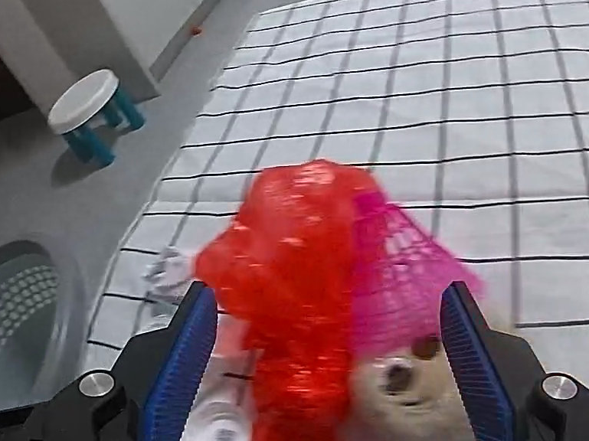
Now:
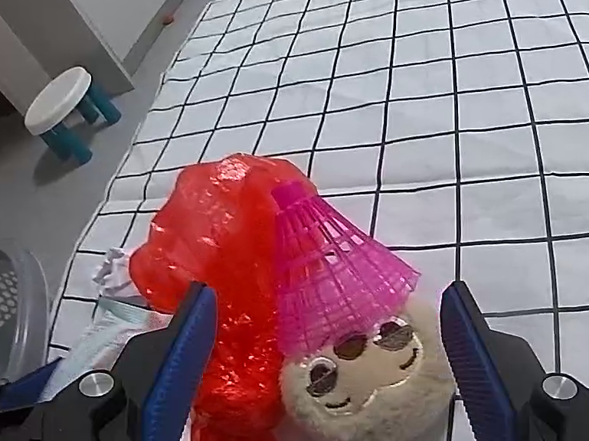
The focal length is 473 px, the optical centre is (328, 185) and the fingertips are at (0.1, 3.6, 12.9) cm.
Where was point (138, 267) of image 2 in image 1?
[208, 265]
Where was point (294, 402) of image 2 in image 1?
[368, 401]
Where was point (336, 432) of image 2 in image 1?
[411, 430]
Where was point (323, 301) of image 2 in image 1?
[399, 305]
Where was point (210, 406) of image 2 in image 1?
[282, 404]
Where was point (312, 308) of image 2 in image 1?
[388, 311]
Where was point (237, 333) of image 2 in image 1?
[311, 333]
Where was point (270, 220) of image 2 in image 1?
[351, 226]
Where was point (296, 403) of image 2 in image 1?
[370, 402]
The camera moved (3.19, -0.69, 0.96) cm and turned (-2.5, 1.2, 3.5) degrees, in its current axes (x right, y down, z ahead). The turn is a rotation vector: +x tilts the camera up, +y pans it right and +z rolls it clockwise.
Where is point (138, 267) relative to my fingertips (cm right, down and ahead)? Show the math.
Match in image 1: (208, 265)
Lens distortion: too large to triangulate
Estimated depth ≈ 22.5 cm
Right of the camera ≈ -9.7 cm
Down from the camera ≈ 4.2 cm
Offset = (right, down, depth) - fingertips = (-9.7, 4.2, 22.5) - (0.1, 3.6, 12.9) = (-9.8, 0.6, 9.6) cm
Between the fingers? no
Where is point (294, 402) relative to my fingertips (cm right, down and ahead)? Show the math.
Match in image 1: (368, 401)
Lens distortion: too large to triangulate
Estimated depth ≈ 17.7 cm
Right of the camera ≈ -1.4 cm
Down from the camera ≈ 8.8 cm
Offset = (right, down, depth) - fingertips = (-1.4, 8.8, 17.7) - (0.1, 3.6, 12.9) = (-1.5, 5.2, 4.8) cm
Between the fingers? no
